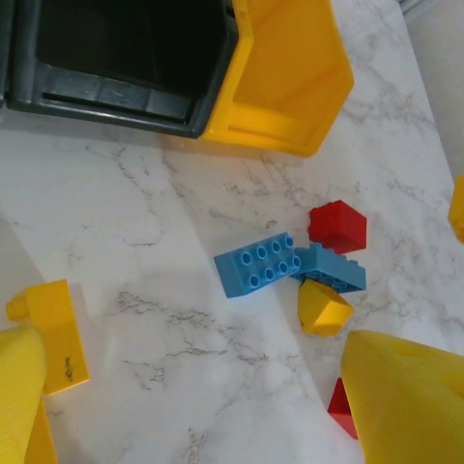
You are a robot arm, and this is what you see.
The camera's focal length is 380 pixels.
1. Going by the photo, to move the blue brick @ <252, 266> to where the yellow block @ <325, 311> is, would you go right or left?
Right
2. Which direction, right or left, would a robot push the red lego @ <338, 226> to get it to the blue brick @ <252, 266>?
Left
3. Is the end effector offset to the left relative to the yellow bin @ <289, 81>?
Yes
4. Within the camera frame, is the red lego @ <338, 226> situated up or down from the yellow bin @ <289, 81>?
Down
5. The red lego @ <338, 226> doesn't move. Which direction in the frame, up or down, does the yellow block @ <325, 311> have to travel to reach it?
Up
